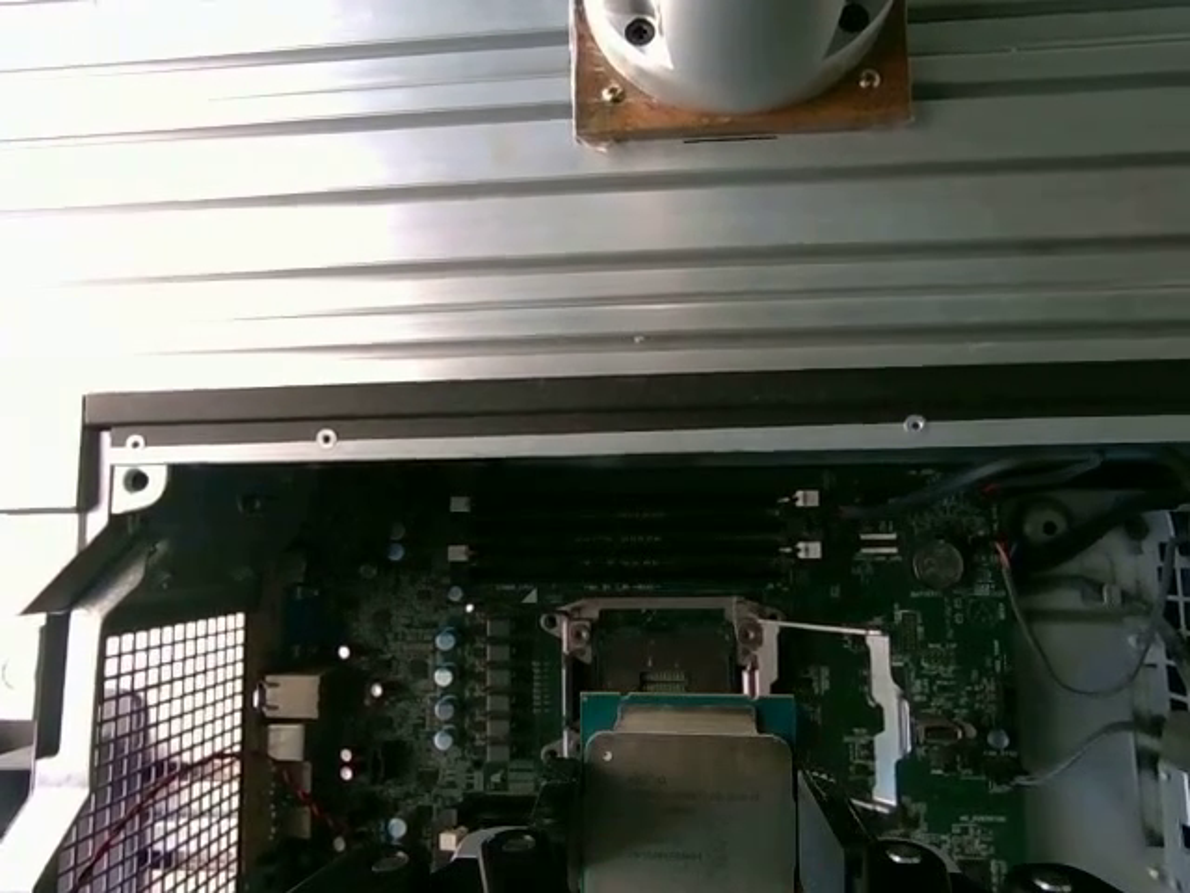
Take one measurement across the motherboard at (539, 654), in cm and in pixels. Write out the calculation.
Physical size ≈ 30.5 cm
Edge pixels: (278, 641), (1012, 678)
Apparent size = sqrt((1012 - 278)^2 + (678 - 641)^2) = 735 px
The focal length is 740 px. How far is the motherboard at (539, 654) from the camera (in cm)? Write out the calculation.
Distance from the camera = focal length * physical size / apparent size = 740 * 30.5 / 735 = 30.7 cm
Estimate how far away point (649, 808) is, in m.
0.152
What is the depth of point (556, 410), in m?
0.173
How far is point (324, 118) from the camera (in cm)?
37.6
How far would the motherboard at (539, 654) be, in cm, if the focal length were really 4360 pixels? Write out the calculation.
Distance from the camera = focal length * physical size / apparent size = 4360 * 30.5 / 735 = 180.9 cm
